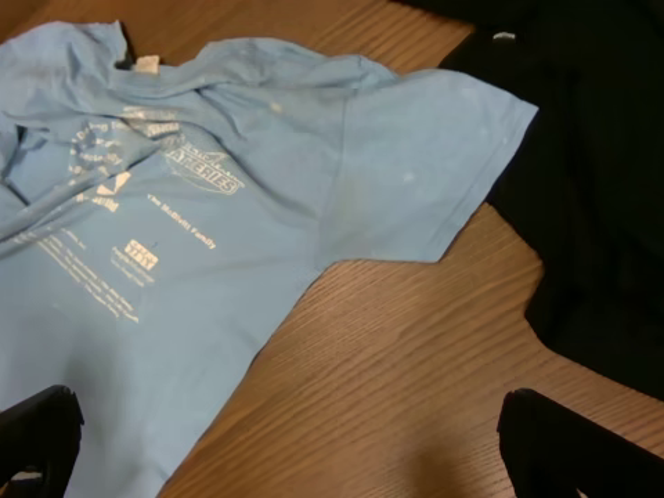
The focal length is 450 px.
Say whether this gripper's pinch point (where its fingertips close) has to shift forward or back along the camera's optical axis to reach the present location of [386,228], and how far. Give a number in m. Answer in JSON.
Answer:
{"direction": "forward", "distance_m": 0.327}

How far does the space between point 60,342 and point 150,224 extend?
18.4 cm

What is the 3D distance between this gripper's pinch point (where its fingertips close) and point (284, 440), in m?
0.388

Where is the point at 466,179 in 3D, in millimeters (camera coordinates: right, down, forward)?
(116, -61, 401)

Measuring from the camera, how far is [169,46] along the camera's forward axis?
1.563 ft

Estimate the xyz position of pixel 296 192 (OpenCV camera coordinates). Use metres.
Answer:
(-0.036, -0.056, 0.446)

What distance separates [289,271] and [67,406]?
361 millimetres

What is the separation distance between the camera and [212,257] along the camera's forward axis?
463 millimetres

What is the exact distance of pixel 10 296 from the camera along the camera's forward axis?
515mm

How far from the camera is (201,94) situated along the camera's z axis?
0.469 meters

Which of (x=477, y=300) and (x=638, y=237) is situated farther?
(x=477, y=300)

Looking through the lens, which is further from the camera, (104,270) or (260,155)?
(104,270)

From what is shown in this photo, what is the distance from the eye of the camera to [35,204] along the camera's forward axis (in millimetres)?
488

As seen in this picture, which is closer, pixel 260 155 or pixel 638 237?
pixel 638 237

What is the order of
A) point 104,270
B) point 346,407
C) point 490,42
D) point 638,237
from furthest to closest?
point 104,270
point 346,407
point 490,42
point 638,237

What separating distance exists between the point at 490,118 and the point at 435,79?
57 mm

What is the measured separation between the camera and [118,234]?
0.486 meters

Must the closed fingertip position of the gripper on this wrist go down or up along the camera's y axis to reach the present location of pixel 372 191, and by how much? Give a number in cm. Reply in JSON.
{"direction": "up", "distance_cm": 8.8}

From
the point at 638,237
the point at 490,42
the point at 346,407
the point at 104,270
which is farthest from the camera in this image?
the point at 104,270

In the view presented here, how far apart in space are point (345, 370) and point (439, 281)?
0.122 m

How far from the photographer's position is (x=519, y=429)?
0.302 feet

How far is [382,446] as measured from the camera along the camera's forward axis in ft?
1.404

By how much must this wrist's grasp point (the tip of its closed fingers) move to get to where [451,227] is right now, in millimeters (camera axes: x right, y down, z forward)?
(114, -53, 313)

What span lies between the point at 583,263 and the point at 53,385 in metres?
0.579

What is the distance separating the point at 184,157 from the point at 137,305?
17.2cm

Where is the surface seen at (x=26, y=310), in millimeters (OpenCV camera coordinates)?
(-371, 75, 510)

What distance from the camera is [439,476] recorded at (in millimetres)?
418
